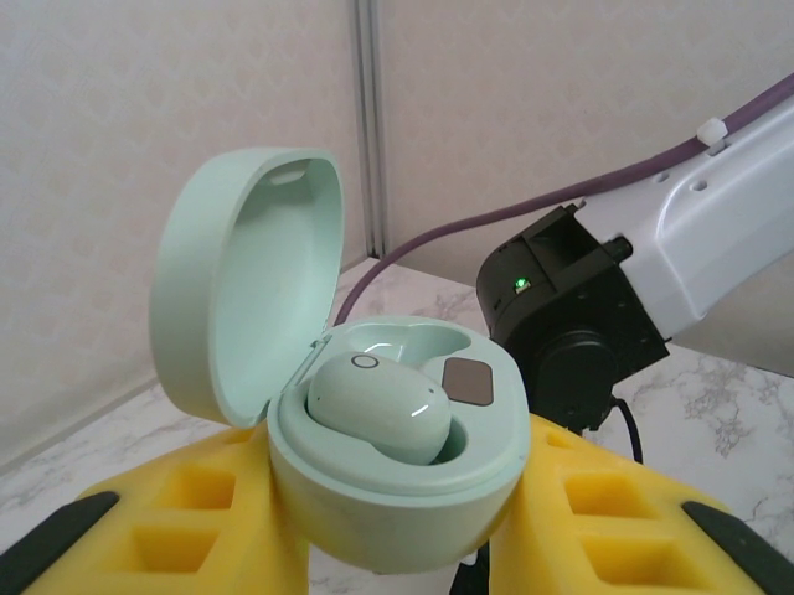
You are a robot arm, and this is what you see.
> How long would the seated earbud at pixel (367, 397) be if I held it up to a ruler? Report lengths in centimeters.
2.1
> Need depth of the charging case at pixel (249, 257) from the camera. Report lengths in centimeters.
8.3
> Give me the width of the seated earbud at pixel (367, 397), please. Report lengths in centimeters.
1.2
